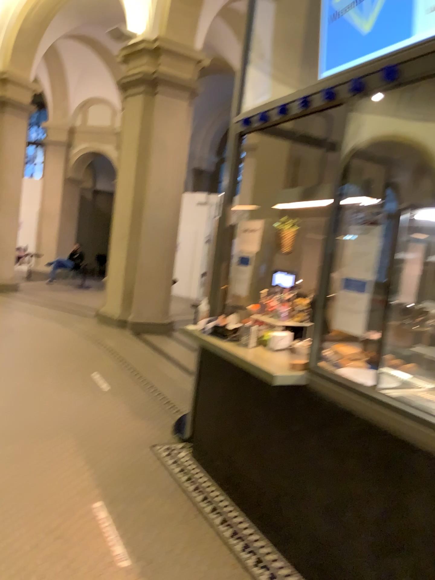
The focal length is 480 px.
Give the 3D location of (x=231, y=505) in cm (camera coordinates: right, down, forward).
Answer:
(9, 138, 301)

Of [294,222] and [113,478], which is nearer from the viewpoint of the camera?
[113,478]

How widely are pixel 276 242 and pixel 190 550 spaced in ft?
8.66

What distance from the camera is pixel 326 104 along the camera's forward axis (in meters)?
2.50

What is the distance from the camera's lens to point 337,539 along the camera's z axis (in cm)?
218

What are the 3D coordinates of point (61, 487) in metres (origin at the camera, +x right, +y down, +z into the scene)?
(-0.95, 1.25, 2.96)

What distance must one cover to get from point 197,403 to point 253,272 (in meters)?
1.39

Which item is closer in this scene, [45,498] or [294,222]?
[45,498]

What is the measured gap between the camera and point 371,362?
3066 mm

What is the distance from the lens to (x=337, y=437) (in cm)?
224

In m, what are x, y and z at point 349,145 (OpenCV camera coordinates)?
(0.67, -0.70, 2.45)

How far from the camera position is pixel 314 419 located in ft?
7.84

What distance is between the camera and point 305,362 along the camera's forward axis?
2684mm

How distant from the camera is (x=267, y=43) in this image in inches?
181

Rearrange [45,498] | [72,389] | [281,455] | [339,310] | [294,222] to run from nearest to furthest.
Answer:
[339,310]
[281,455]
[45,498]
[294,222]
[72,389]

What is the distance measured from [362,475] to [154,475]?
1.64 m

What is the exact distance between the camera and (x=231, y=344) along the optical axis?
301 centimetres

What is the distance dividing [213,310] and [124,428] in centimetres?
128

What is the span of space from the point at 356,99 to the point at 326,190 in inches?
55.2

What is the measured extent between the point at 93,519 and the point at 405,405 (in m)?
1.82

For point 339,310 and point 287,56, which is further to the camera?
point 287,56

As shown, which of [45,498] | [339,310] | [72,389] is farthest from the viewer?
[72,389]

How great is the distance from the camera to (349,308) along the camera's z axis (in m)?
2.38
